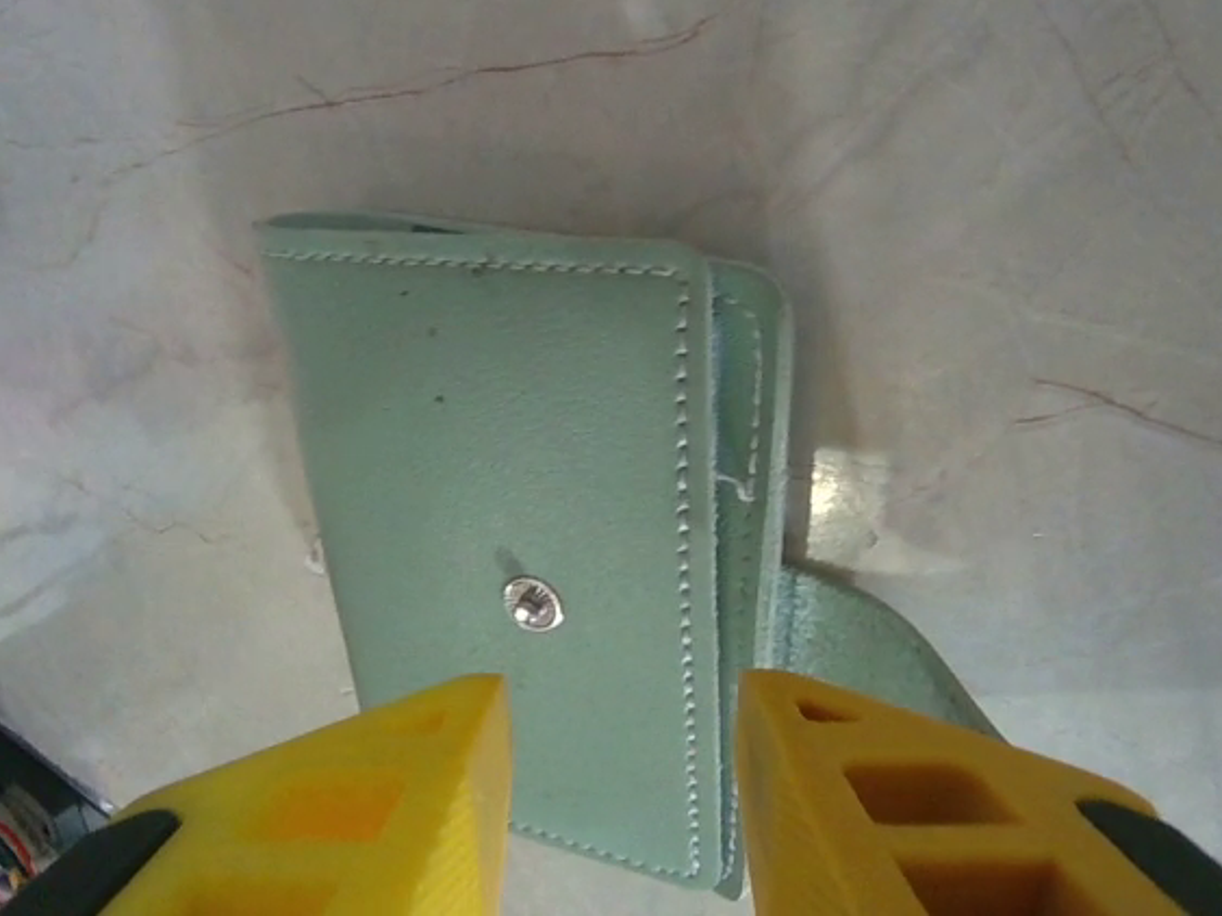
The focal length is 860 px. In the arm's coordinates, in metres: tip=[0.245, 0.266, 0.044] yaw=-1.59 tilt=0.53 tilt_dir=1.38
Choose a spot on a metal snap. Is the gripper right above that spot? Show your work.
Metal snap: at (532, 602)
Where the gripper would land: (698, 621)
Offset right in the image ≈ -0.024 m
Offset up in the image ≈ -0.003 m
Image right, in the arm's axes = (cos(yaw), sin(yaw)) = (cos(-1.59), sin(-1.59)) = (-0.019, -1.000)
Image up, in the arm's axes = (-sin(yaw), cos(yaw)) = (1.000, -0.019)
Move = offset right × image right + offset up × image up = -0.024 × (-0.019, -1.000) + (-0.003) × (1.000, -0.019) = (-0.003, 0.024) m
Goal = tip + move = (0.245, 0.266) + (-0.003, 0.024) = (0.242, 0.290) m
Distance to move = √((-0.003)² + 0.024²) = 0.024 m
Lined up (within 0.02 m)? 0.024 ≥ 0.02, so no
